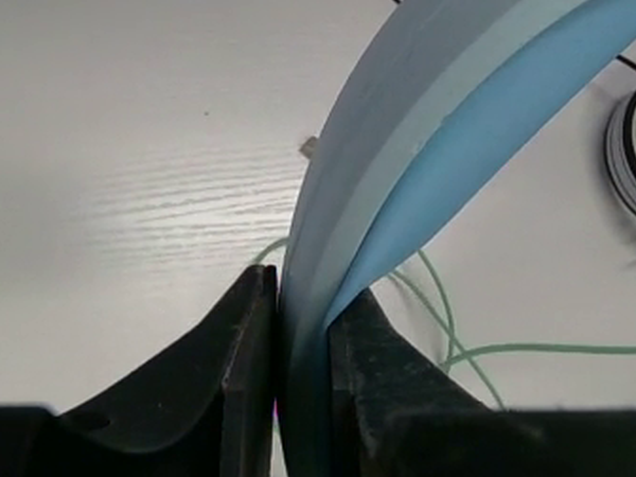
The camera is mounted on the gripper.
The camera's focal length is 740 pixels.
Give the depth of the spot at pixel <195, 347> relative to the camera. Answer in mm.
Roughly 101 mm.

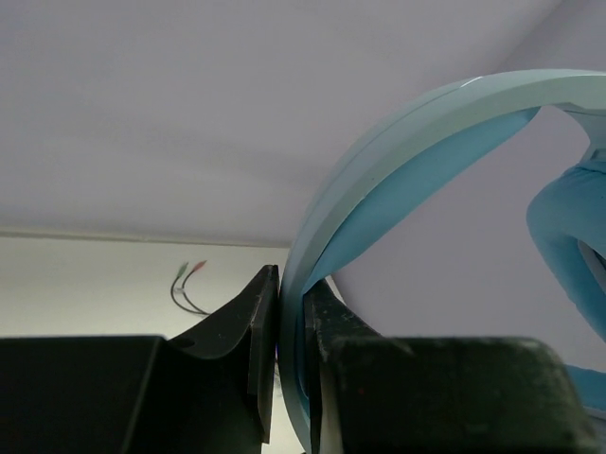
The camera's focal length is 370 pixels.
Give the depth of the spot at pixel <186, 16> relative to the camera. Answer in mm.
Roughly 495 mm.

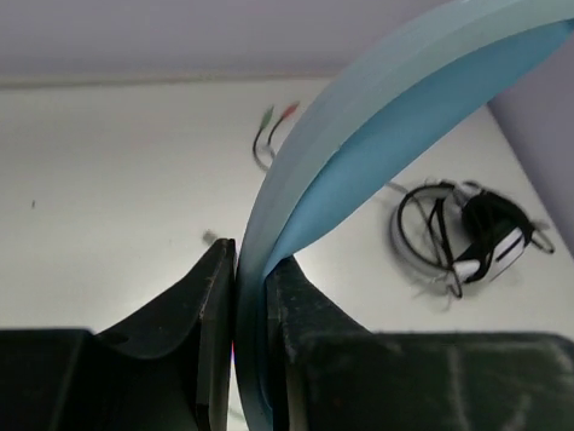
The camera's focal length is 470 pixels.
Give the depth of the spot at pixel <336, 69> relative to the camera. Answer in mm.
Roughly 805 mm.

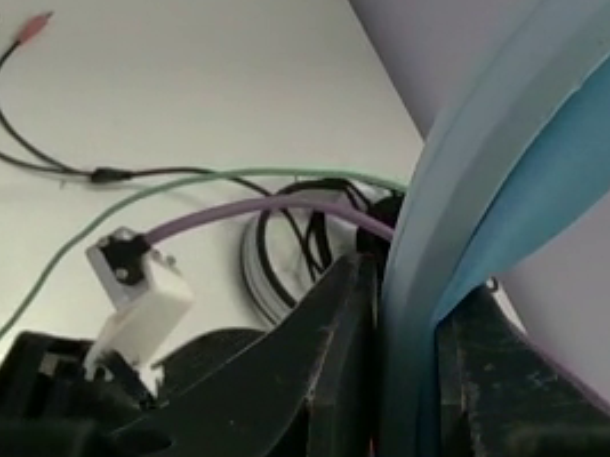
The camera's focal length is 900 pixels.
Give the depth of the spot at pixel <307, 414> relative to the camera. Answer in mm.
Roughly 85 mm.

